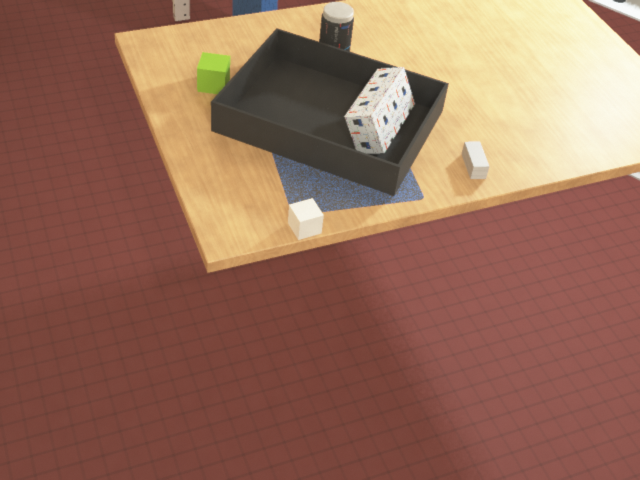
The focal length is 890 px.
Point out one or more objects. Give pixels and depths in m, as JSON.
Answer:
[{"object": "jar", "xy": [337, 25], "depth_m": 1.915}, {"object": "block", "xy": [475, 160], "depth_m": 1.769}]

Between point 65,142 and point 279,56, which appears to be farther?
point 65,142

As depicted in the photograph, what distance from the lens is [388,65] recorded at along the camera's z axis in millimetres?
1896

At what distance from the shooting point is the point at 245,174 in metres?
1.737

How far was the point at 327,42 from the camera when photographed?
1950 millimetres

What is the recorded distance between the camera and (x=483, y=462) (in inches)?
91.72

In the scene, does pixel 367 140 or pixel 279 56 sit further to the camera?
pixel 279 56

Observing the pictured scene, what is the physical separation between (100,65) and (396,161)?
1924 mm

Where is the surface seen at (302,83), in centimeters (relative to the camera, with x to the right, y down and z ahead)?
(-3.8, -34.1, 194.7)

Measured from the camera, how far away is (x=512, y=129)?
74.85 inches

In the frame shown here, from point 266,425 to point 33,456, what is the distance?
59.0 cm

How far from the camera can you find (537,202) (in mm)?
3040

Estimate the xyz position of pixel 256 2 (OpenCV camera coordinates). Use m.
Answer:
(-0.231, -0.865, 3.257)

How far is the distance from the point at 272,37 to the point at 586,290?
54.65 inches

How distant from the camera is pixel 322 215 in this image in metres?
1.609

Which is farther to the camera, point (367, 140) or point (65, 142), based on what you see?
point (65, 142)

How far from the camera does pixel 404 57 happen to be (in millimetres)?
2053

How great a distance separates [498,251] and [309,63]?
115.0 centimetres
